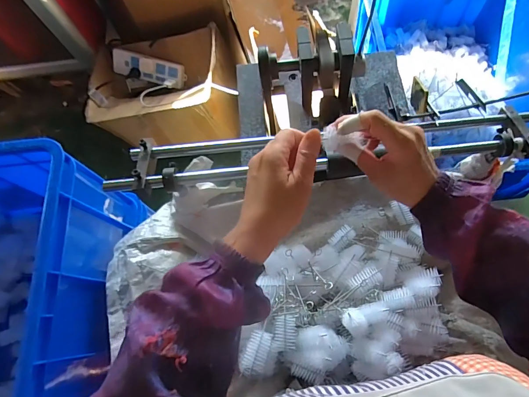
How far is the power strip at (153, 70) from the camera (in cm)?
117.4
